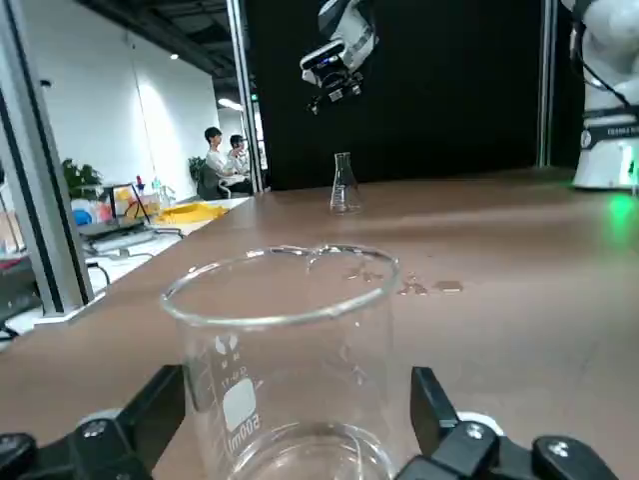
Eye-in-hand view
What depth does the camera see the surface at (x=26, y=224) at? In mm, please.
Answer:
roughly 426 millimeters
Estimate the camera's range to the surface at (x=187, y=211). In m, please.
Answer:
roughly 1.174 meters
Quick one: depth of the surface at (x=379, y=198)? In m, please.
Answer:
roughly 1.123 meters
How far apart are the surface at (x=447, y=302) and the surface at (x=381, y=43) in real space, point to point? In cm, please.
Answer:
roughly 133.1 centimeters
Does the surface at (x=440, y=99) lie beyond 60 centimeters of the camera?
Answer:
yep
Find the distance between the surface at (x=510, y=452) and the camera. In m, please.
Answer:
roughly 0.095 meters
